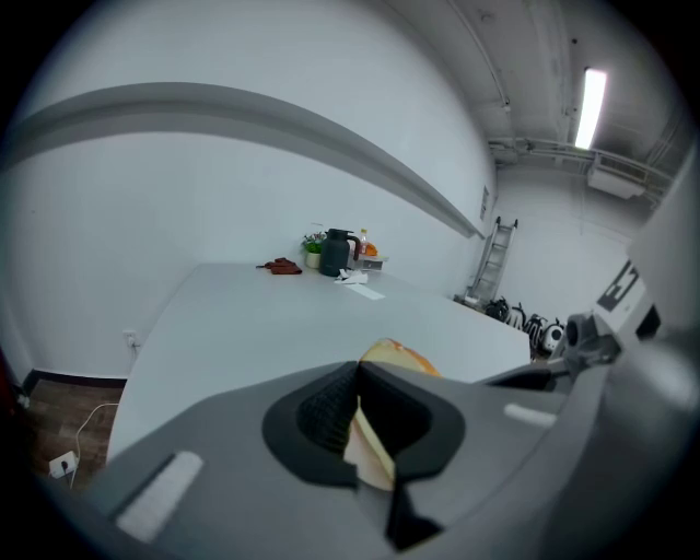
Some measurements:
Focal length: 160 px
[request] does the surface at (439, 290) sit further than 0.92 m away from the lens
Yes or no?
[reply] Yes
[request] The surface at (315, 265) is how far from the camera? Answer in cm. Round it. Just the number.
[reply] 80
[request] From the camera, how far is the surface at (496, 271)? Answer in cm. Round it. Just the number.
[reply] 243
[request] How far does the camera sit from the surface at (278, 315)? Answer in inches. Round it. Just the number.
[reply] 14
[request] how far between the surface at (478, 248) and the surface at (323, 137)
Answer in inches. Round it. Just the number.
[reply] 125
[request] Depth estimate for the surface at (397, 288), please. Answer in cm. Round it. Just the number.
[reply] 74
